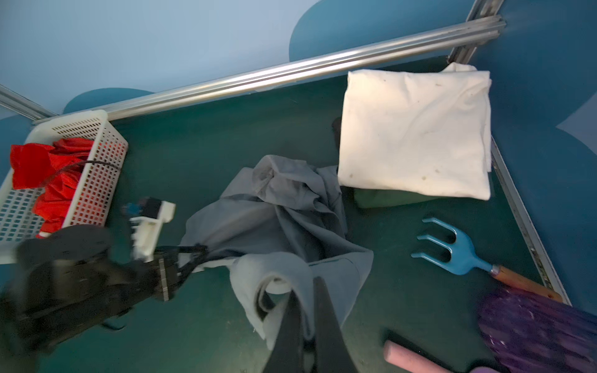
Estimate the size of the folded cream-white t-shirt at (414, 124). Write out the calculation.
Physical size ≈ 22.7 cm
Edge pixels: (411, 72), (419, 202)
Apparent size = √((419 - 411)² + (202 - 72)²) = 130 px
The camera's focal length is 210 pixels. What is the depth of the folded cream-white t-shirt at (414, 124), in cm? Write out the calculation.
Depth = focal length · physical size / apparent size = 210 · 22.7 / 130 = 36.7 cm
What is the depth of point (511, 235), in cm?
36.2
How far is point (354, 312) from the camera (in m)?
0.37
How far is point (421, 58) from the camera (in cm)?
51.2
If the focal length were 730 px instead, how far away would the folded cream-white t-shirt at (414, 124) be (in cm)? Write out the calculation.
Depth = focal length · physical size / apparent size = 730 · 22.7 / 130 = 127.5 cm
